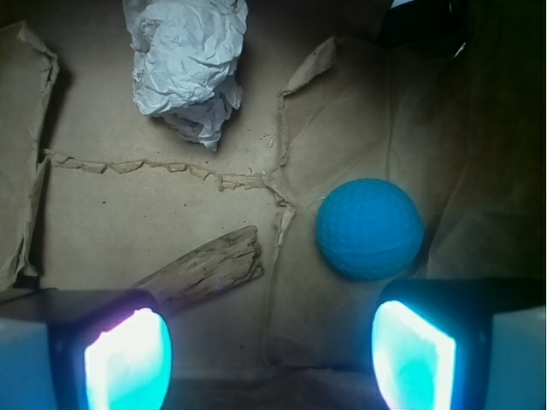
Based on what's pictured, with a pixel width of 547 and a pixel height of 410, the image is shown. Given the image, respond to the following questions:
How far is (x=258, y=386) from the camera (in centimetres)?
13.0

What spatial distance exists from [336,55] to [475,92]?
0.185 ft

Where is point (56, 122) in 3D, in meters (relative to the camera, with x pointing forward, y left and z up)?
(0.118, 0.090, 0.038)

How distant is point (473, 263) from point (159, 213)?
0.122 m

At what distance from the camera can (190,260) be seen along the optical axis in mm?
116

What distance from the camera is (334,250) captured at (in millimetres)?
109

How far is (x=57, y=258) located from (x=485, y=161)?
0.171 metres

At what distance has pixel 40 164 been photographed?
0.377 feet

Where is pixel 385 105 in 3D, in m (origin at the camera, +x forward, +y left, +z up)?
(0.126, -0.057, 0.047)

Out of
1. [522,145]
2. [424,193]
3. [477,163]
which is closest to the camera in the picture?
[522,145]

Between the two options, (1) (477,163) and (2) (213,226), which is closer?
(1) (477,163)

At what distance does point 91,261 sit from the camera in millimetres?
122

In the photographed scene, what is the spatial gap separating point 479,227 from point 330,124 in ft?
0.232

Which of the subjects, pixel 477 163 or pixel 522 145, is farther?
pixel 477 163

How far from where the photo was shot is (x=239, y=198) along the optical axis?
130 mm

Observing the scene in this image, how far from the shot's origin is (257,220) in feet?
0.428

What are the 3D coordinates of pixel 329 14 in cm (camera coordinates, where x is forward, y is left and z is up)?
(12.1, -3.1, 8.7)

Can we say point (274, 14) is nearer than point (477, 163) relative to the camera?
No

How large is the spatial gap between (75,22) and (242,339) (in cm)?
16.2

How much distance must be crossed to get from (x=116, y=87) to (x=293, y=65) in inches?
3.14

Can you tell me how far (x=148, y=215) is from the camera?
0.411ft

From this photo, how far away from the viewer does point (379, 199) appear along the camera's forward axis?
0.104 m

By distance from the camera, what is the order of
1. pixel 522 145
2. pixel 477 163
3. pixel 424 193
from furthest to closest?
pixel 424 193, pixel 477 163, pixel 522 145
